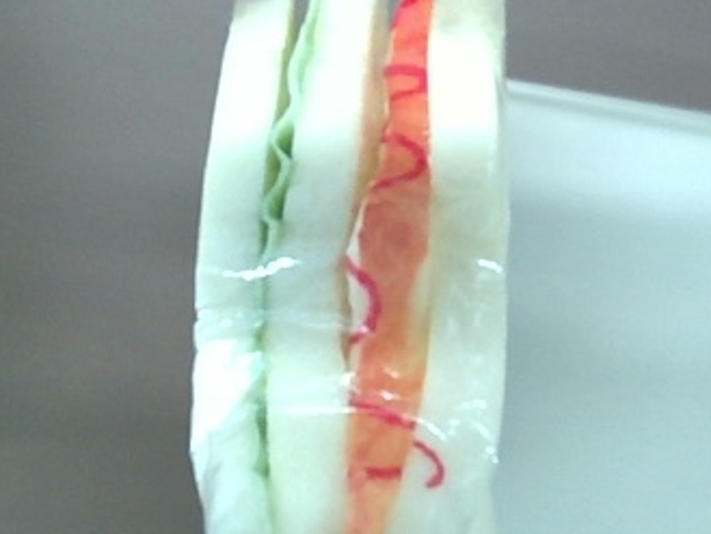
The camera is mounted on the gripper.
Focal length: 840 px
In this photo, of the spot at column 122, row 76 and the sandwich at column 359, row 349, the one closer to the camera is the sandwich at column 359, row 349.
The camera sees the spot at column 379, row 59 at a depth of 0.14 metres.
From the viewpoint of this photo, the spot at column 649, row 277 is 0.32 metres away.
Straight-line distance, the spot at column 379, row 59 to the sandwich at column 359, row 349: 0.05 metres.
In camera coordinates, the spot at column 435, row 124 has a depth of 0.13 metres.
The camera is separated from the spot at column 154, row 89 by 0.31 metres.
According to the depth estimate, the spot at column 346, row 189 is 0.13 metres from the camera.
